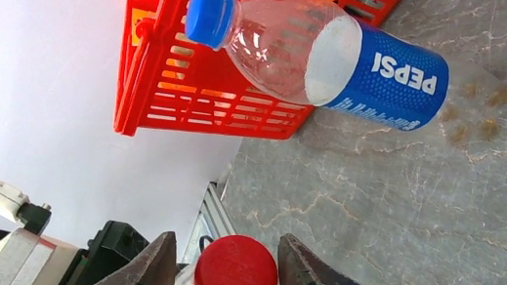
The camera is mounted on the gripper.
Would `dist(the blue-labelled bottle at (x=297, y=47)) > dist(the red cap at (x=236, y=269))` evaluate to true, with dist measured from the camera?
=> yes
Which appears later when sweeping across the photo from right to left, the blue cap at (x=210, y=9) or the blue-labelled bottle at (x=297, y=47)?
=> the blue cap
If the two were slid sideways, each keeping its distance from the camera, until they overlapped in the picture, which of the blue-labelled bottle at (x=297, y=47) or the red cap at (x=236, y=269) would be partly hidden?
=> the blue-labelled bottle
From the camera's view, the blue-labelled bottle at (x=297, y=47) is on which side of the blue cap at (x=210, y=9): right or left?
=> right
